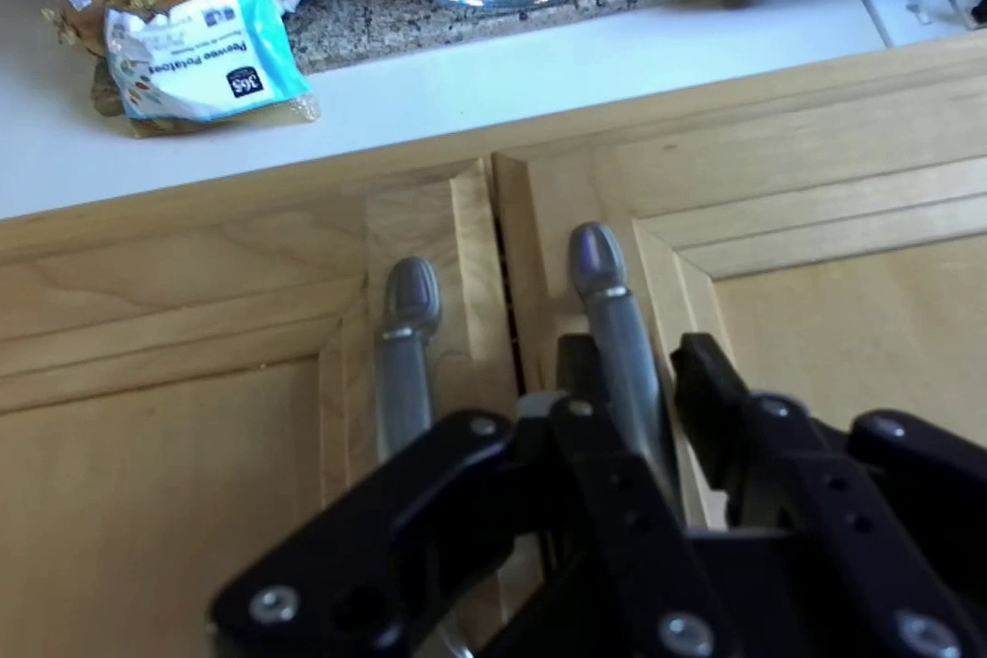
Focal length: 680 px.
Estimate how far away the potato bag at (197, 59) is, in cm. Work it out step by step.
Actual size: about 16.0 cm
Opposite edges: (111, 76), (289, 42)
Size in pixels = sqrt((289 - 111)^2 + (76 - 42)^2) = 181 px
Distance from the camera = focal length * actual size / size in pixels = 680 * 16.0 / 181 = 60.1 cm
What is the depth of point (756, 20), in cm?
64.4
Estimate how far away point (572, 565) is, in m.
0.091
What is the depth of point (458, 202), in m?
0.209
